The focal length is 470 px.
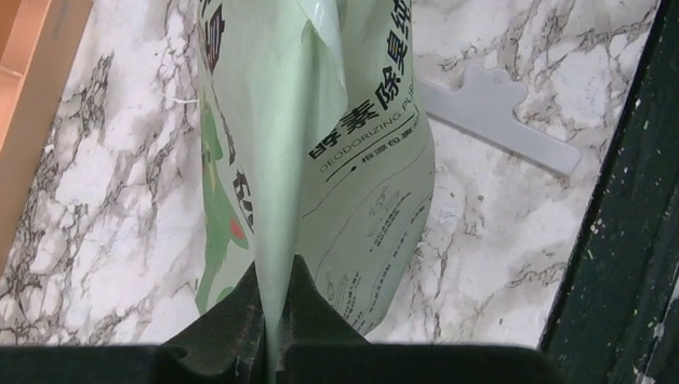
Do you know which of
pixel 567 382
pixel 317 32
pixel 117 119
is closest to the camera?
pixel 317 32

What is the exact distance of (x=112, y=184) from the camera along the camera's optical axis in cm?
35.4

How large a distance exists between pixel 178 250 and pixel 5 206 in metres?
0.14

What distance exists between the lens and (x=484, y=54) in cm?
35.0

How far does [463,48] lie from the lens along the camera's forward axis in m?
0.35

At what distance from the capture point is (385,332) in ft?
1.10

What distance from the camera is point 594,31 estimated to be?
34.9 centimetres

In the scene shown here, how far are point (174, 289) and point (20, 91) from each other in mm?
182

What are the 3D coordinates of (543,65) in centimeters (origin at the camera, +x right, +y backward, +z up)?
(14.5, -34.8, 9.0)

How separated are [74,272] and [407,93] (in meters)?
0.31

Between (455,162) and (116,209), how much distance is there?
260 millimetres

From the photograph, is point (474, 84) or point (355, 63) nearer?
point (355, 63)

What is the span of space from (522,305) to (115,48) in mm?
365

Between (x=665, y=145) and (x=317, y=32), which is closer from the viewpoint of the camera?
(x=317, y=32)

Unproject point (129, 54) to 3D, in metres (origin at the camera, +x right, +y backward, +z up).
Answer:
(-0.168, -0.363, 0.110)

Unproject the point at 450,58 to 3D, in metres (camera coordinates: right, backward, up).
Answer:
(0.080, -0.351, 0.097)

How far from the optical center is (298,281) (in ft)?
0.37

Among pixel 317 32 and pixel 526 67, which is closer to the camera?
pixel 317 32

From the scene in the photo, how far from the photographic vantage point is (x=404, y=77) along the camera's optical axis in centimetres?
15.8

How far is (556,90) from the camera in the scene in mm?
346

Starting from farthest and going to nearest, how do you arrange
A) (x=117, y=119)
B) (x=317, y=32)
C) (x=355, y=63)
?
(x=117, y=119)
(x=355, y=63)
(x=317, y=32)

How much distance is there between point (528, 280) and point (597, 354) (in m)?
0.07

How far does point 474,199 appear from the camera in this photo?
1.120 ft
